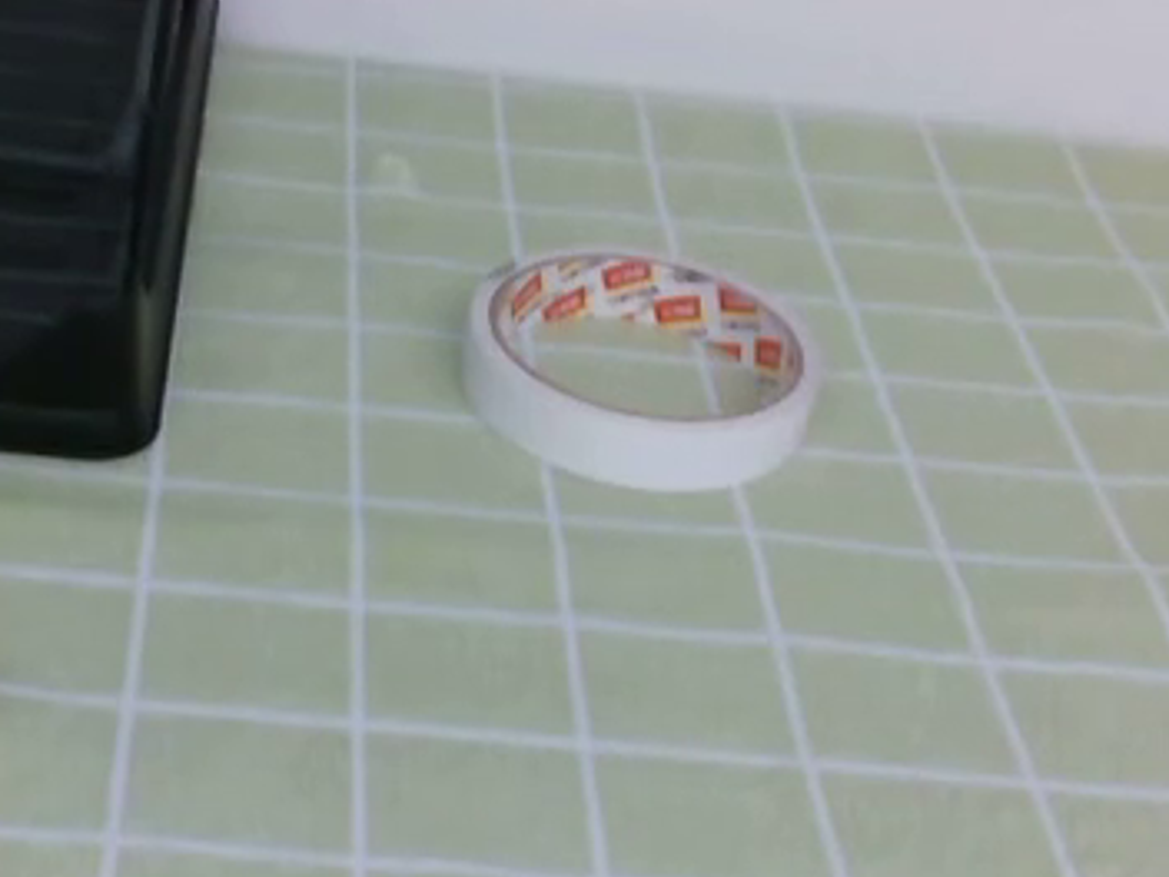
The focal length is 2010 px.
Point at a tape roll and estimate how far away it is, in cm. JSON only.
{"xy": [552, 297], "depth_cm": 55.1}
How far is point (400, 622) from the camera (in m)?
0.452
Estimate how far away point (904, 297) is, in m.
0.596
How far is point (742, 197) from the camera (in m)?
0.632
